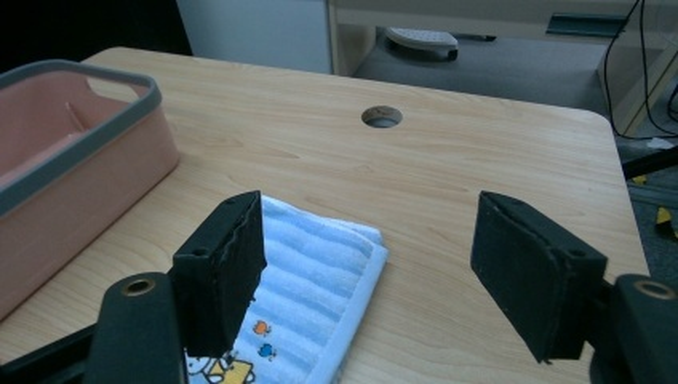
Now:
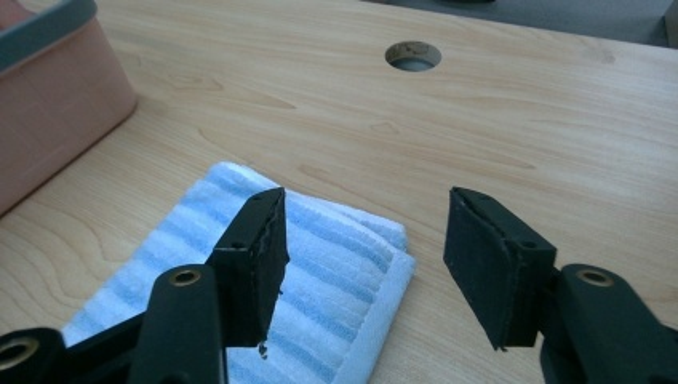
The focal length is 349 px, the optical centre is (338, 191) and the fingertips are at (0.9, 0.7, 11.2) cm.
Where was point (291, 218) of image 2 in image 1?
[304, 228]
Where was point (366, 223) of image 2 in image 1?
[355, 229]
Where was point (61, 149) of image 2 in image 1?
[132, 193]
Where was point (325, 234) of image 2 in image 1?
[329, 237]
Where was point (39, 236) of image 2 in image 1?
[121, 253]
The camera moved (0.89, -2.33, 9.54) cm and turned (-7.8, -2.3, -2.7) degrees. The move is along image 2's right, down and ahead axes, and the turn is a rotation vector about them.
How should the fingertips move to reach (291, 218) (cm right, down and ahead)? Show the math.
In image 1: (304, 228)
Lens distortion: small
Corrected for the turn = (304, 228) rotated by (7.8, 2.3, 2.7) degrees = (318, 179)
Shift in y = 179 - 218 = -39 px
Pixels from centre = 179 - 191 = -12 px
Depth = (focal length · move down - pixels from centre · move ahead) / shift = (349 · (-2.33) - (-12) · 9.54) / (-39) = (-813.17 - (-114.48)) / (-39) = -698.69 / (-39) = 17.9 cm
Right of the camera = (x - centre x) · depth / focal length = (291 - 338) · 17.9 / 349 = -2.4 cm
Down from the camera = (y - centre y) · depth / focal length = (218 - 191) · 17.9 / 349 = 1.4 cm
From the fingertips = (right, down, depth) - fingertips = (-2.4, 1.4, 17.9) - (0.9, 0.7, 11.2) = (-3.3, 0.7, 6.7) cm
Between the fingers? no
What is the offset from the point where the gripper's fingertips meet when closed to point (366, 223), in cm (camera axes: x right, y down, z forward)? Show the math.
In image 1: (355, 229)
Lens distortion: small
Corrected for the turn = (355, 229) rotated by (7.8, 2.3, 2.7) degrees = (368, 182)
Shift in y = 182 - 223 = -41 px
Pixels from centre = 182 - 191 = -9 px
Depth = (focal length · move down - pixels from centre · move ahead) / shift = (349 · (-2.33) - (-9) · 9.54) / (-41) = (-813.17 - (-85.86)) / (-41) = -727.31 / (-41) = 17.7 cm
Right of the camera = (x - centre x) · depth / focal length = (366 - 338) · 17.7 / 349 = 1.4 cm
Down from the camera = (y - centre y) · depth / focal length = (223 - 191) · 17.7 / 349 = 1.6 cm
From the fingertips = (right, down, depth) - fingertips = (1.4, 1.6, 17.7) - (0.9, 0.7, 11.2) = (0.5, 0.9, 6.5) cm
Between the fingers? no
